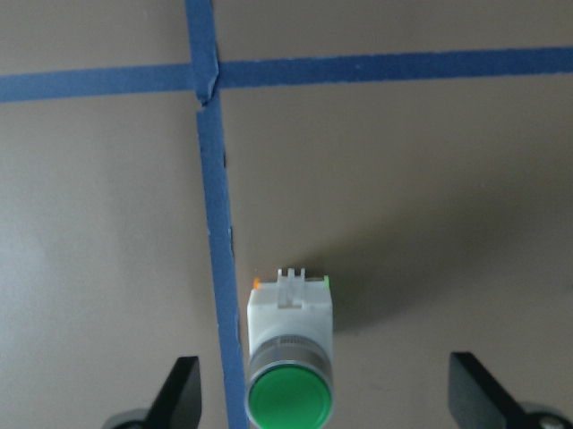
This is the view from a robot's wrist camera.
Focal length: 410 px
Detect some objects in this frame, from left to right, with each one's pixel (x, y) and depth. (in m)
blue tape: [163, 78], 0.165 m
blue tape: [200, 17], 0.158 m
blue tape: [211, 145], 0.170 m
green push button: [286, 397], 0.124 m
blue tape: [549, 60], 0.159 m

